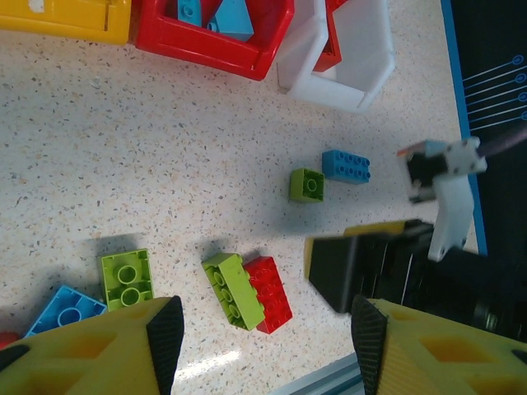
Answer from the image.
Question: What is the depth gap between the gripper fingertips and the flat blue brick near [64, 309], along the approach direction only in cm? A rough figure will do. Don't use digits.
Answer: Eight centimetres.

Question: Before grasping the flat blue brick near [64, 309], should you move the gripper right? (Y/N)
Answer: N.

